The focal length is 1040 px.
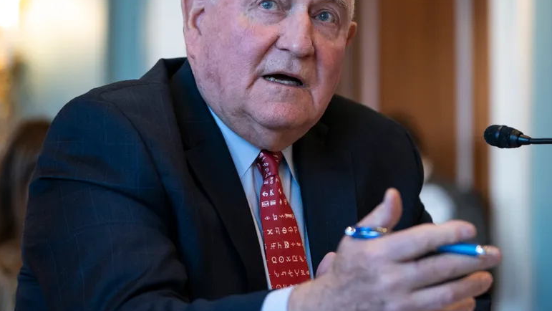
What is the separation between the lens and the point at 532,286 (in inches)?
205

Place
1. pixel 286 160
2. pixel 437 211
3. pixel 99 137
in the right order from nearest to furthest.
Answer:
pixel 99 137, pixel 286 160, pixel 437 211

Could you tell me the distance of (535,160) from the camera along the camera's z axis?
206 inches

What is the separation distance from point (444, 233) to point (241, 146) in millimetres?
838

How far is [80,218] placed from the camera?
5.43 feet

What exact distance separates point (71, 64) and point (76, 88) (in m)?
0.14

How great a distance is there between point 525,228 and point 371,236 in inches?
162

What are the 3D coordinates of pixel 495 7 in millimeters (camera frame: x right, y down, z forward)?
(1109, -749, 5283)

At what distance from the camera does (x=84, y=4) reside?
5694 mm

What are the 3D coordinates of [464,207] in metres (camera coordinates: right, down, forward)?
(0.93, 0.26, 5.19)

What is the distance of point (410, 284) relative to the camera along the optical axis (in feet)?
4.06

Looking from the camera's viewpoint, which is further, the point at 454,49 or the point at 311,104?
the point at 454,49

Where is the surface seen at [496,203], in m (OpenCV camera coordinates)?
(1.10, 0.24, 5.25)

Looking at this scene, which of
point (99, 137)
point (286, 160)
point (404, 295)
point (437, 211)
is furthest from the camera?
point (437, 211)

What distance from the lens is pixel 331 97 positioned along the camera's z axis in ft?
6.68

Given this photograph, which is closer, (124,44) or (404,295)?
(404,295)

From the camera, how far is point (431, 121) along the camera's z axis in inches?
233

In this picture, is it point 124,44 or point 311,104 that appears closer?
point 311,104

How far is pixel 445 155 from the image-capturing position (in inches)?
230

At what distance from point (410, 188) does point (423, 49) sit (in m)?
3.94

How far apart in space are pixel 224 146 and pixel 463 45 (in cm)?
412

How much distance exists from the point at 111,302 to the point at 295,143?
2.40 ft

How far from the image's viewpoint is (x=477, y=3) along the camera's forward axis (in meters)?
5.75
